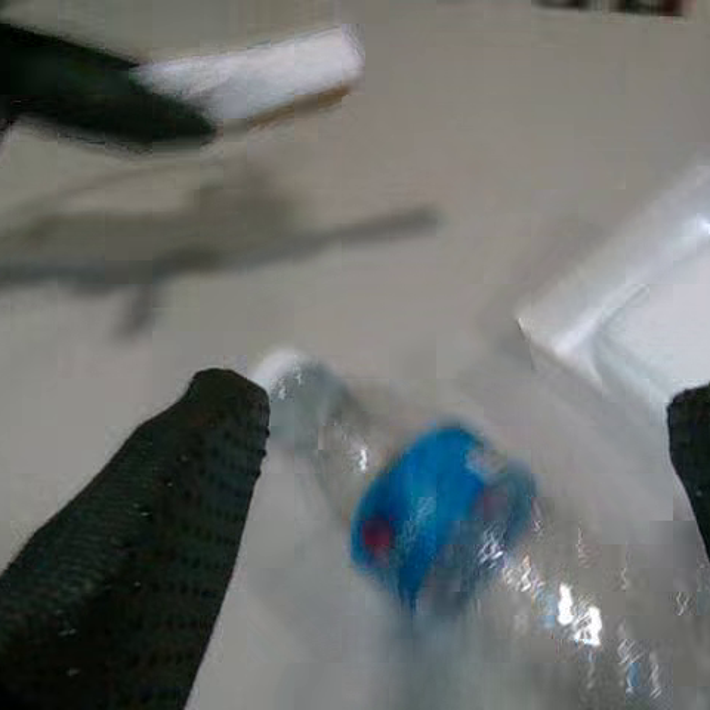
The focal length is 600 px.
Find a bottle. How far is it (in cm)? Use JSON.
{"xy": [451, 521], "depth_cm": 14.9}
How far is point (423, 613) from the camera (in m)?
0.16
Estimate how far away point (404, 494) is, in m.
0.15
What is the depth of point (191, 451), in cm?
7.2
